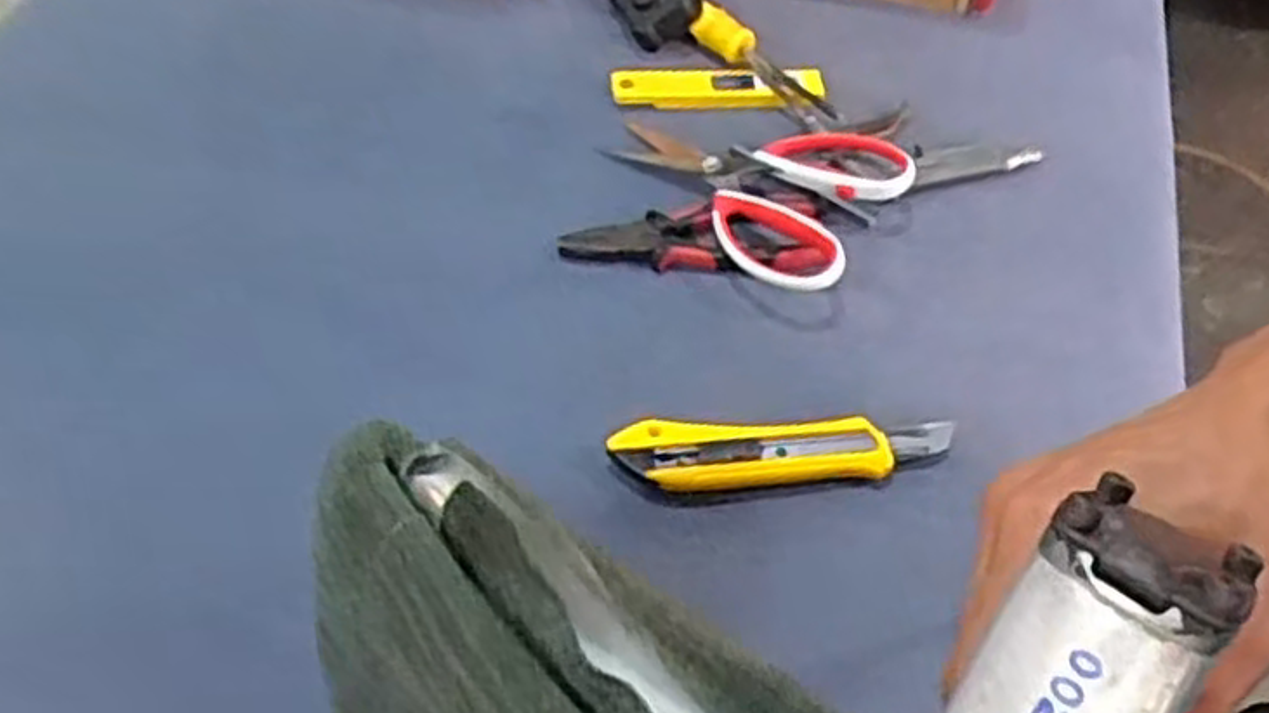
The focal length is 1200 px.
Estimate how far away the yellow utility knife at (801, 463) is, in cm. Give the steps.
Opposite edges: (604, 452), (950, 450)
True span across the line of sight ≈ 17.3 cm
Span in the image = sqrt((950 - 604)^2 + (452 - 450)^2) = 346 px
Distance from the camera = focal length * true span / span in the image = 1200 * 17.3 / 346 = 60.0 cm
